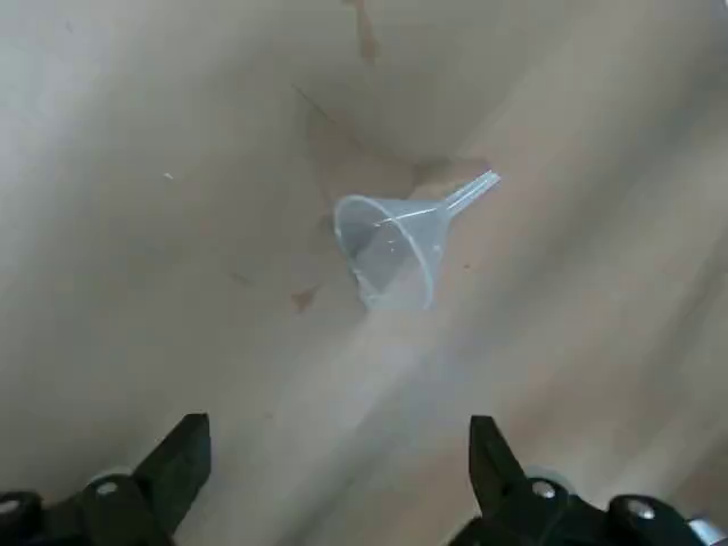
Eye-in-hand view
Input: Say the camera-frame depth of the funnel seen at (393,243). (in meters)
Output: 0.340 m.
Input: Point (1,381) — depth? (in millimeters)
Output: 278 mm.
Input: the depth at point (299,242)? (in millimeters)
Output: 312 mm.
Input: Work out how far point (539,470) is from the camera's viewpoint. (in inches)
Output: 21.5 in.
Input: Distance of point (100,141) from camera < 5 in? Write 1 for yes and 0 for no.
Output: 0
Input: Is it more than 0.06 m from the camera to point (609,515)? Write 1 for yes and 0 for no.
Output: 1
